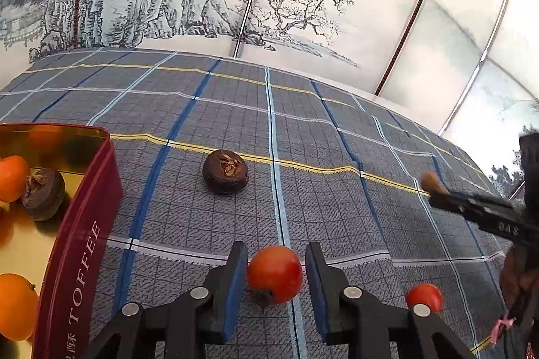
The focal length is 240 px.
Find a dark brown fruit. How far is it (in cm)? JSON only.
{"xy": [224, 176], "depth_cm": 17.1}
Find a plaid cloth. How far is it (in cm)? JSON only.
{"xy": [317, 158], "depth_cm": 25.7}
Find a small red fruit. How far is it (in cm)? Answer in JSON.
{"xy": [424, 297], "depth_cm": 13.4}
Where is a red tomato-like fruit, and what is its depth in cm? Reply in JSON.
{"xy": [275, 274], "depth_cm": 11.7}
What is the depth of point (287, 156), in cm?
24.3
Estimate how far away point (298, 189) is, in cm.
21.1
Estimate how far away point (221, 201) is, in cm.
17.6
